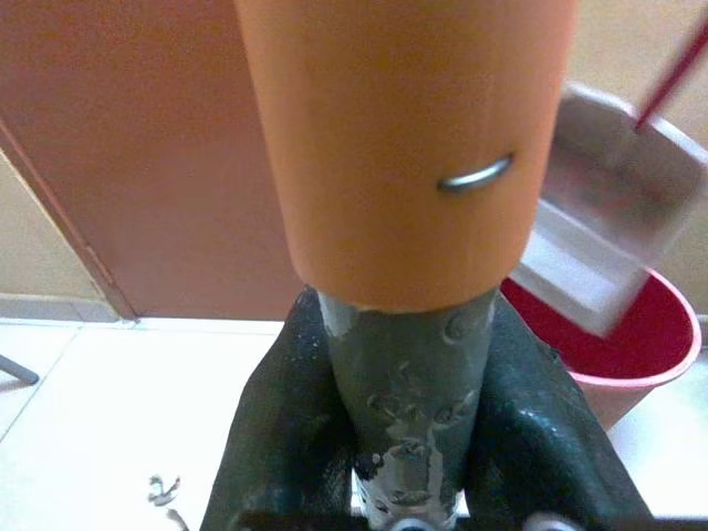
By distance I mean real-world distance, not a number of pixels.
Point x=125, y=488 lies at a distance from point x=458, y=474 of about 37.5 inches.
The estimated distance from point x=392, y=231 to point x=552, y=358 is 1.4 inches.
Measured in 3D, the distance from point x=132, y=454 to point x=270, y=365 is 38.3 inches.
